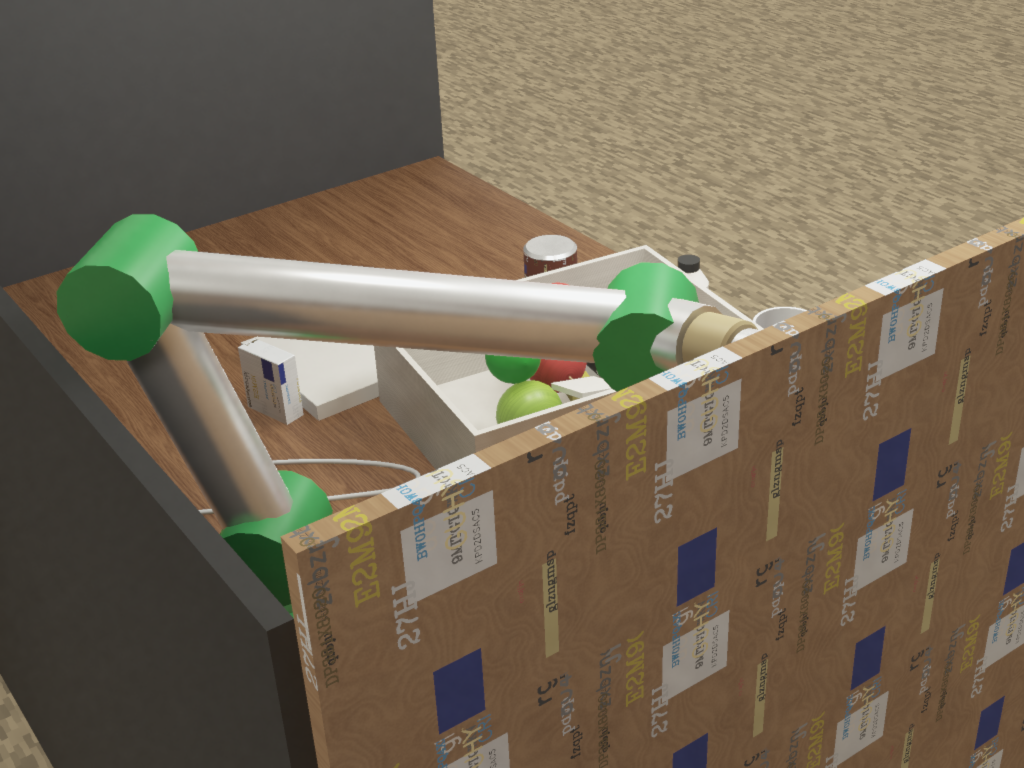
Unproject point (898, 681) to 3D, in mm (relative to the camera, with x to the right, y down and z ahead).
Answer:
(361, 278, 1294)

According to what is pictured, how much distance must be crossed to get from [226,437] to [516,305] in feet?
0.97

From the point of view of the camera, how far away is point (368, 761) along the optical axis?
906 mm

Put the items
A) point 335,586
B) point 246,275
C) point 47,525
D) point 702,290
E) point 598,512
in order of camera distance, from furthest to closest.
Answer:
point 702,290
point 47,525
point 246,275
point 598,512
point 335,586

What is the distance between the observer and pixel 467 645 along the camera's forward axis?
36.07 inches

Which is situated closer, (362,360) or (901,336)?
(901,336)

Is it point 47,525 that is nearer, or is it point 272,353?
point 47,525

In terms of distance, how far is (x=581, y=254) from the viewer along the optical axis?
2.12 m

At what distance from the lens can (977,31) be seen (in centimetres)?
508.2

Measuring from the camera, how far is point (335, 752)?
884mm

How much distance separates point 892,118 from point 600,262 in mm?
2856

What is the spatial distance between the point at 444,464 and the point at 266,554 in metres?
0.34

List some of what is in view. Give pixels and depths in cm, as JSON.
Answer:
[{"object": "tile", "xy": [581, 386], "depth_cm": 165.1}]

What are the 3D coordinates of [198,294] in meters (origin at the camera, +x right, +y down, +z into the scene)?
(-0.277, -0.079, 1.226)

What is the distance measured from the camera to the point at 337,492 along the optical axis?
5.313 feet

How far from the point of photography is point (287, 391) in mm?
1728

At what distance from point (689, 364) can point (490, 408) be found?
0.81 m

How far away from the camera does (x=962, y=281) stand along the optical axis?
1.08 m
